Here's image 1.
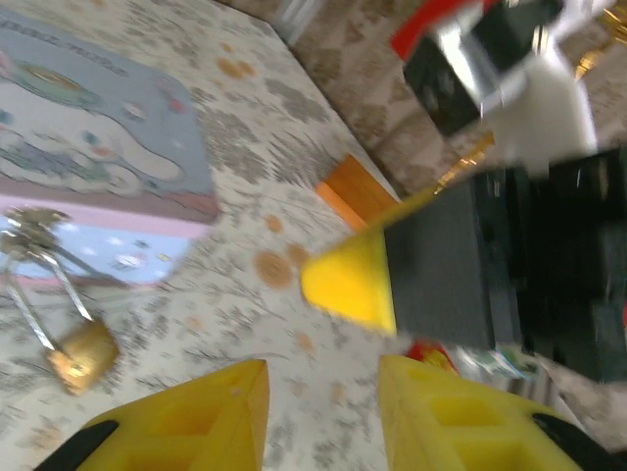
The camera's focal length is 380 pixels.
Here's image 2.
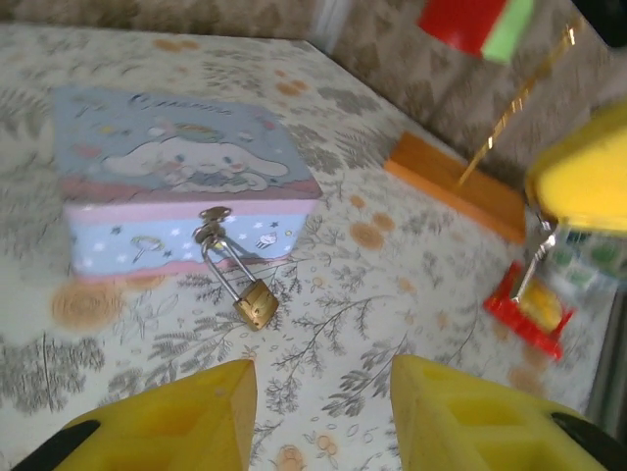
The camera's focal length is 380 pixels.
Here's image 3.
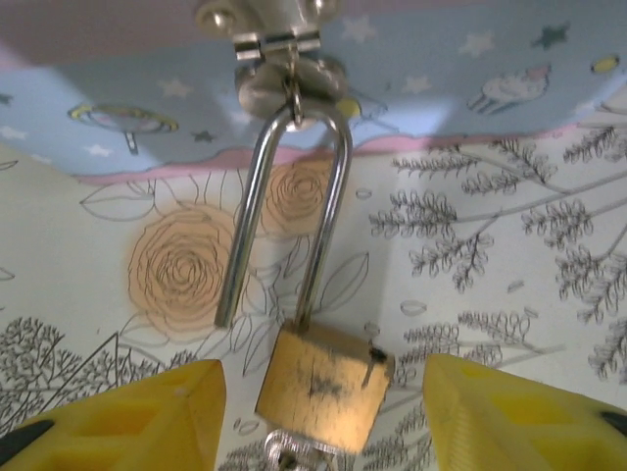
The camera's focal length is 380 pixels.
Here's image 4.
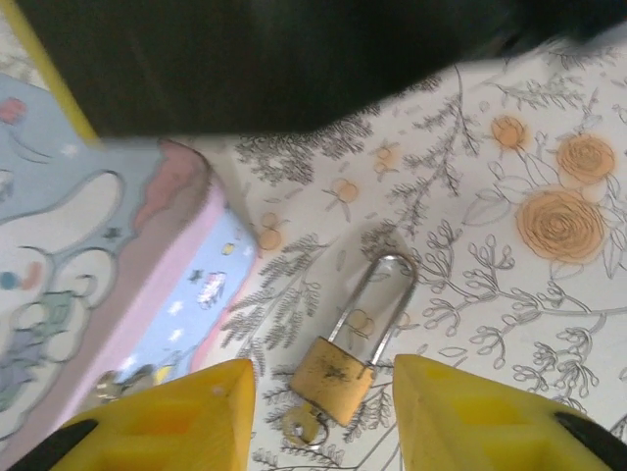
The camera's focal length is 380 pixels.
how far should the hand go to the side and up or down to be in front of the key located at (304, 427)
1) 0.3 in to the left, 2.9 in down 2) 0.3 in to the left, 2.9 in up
1
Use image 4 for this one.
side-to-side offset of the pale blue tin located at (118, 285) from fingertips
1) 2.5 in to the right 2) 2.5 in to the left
2
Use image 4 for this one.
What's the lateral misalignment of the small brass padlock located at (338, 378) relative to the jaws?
0.3 in to the right
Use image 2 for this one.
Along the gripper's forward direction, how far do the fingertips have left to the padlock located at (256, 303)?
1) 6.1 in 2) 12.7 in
1
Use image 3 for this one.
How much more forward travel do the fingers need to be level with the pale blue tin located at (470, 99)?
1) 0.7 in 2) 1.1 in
2
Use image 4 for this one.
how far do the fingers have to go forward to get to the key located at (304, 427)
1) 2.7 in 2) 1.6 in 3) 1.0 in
2
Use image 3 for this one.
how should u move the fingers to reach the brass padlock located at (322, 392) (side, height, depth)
0.0 in to the left, 0.1 in down, 0.1 in back
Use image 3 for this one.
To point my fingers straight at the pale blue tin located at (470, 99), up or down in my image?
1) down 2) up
2
